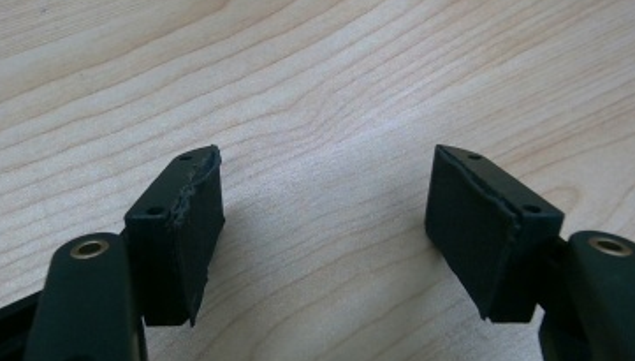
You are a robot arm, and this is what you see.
Less than 0.18 m between the lens and the spot at 335,166?
Answer:
yep
What's the distance from my viewpoint to the spot at 352,66, in meters?
Answer:
around 0.135 m
Identify the one closer to the camera: the spot at 14,305 or the spot at 467,300.
Answer:
the spot at 14,305
depth from camera for the spot at 301,249
[meters]
Answer:
around 0.104 m
For this image, determine the depth of the spot at 46,111. [meters]
Answer:
around 0.121 m
I need the actual distance from the spot at 352,66 to the spot at 46,111, not the on-screen one. [meters]
Answer:
around 0.103 m
Distance between the spot at 301,249 and the spot at 14,305 please
[meters]
Answer:
around 0.063 m
